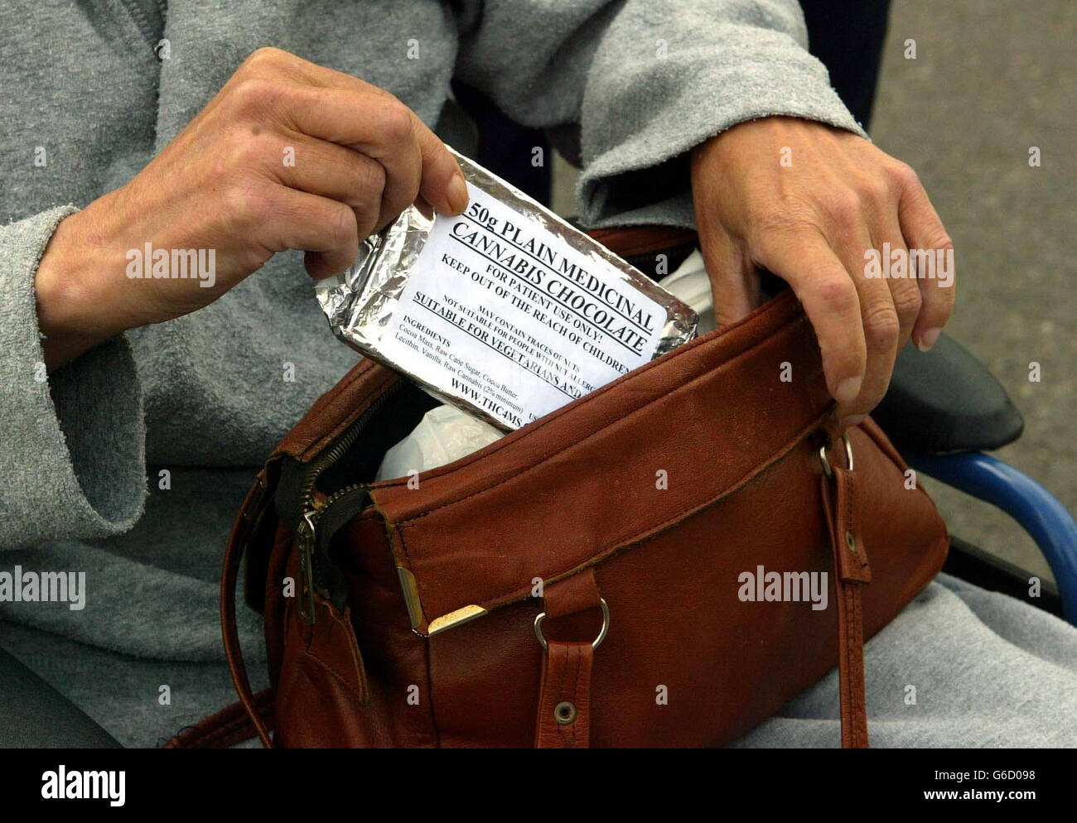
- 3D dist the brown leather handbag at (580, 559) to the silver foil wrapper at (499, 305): 80 mm.
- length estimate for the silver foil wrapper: 114 mm.
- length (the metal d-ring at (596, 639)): 22 mm.
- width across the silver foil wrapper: 70 mm.
